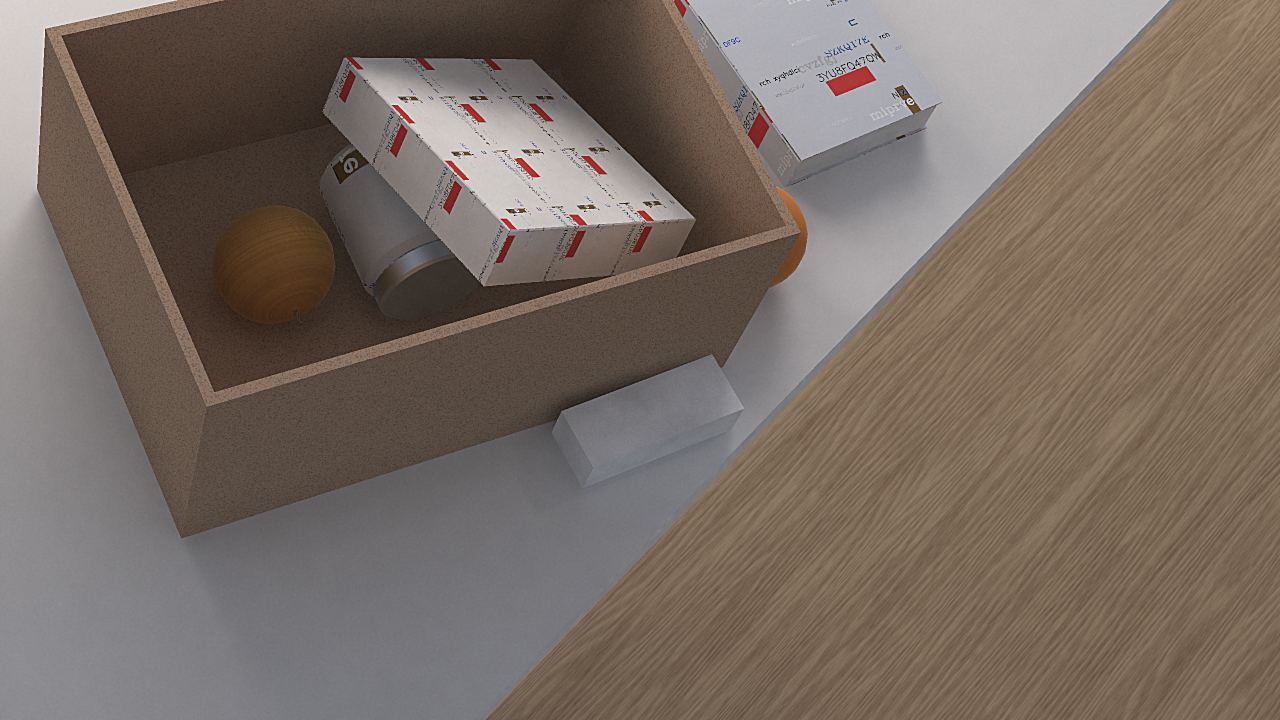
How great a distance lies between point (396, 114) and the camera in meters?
1.39

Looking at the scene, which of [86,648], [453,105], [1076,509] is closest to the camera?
[86,648]

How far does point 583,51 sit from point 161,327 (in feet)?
1.39

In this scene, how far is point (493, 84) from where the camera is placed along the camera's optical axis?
4.857ft

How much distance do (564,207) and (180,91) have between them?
0.26m

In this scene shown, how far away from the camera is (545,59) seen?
160.8 centimetres

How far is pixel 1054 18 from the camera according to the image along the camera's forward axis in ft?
5.82

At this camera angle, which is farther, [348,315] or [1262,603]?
[1262,603]

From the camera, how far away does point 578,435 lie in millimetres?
1455

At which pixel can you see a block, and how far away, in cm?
[647, 420], 147.3 cm

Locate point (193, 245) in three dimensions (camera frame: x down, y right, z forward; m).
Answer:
(-0.073, -0.287, 1.483)

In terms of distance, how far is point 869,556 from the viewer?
7.580ft

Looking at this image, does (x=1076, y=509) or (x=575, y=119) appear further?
(x=1076, y=509)

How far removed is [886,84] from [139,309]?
23.42 inches

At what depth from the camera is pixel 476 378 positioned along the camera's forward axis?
1.37 m

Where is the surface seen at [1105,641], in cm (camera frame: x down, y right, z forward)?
(28.4, 47.0, 233.1)

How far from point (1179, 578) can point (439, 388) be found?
1249 millimetres

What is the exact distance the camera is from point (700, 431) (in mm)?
1491
